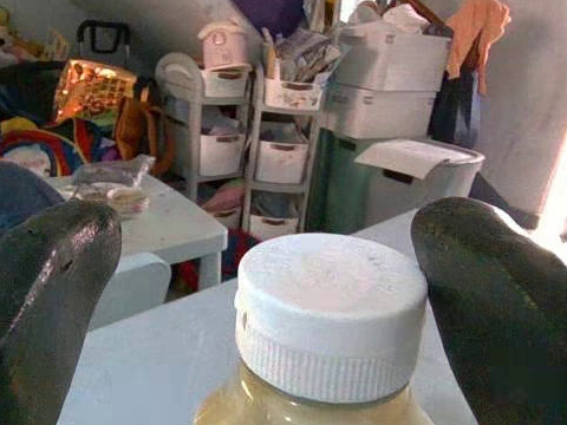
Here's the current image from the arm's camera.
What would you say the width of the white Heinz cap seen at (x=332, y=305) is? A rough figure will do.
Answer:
Approx. 3 cm.
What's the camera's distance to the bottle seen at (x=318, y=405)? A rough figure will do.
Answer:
Approx. 8 cm.
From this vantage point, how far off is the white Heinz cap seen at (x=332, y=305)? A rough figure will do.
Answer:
Approx. 8 cm.
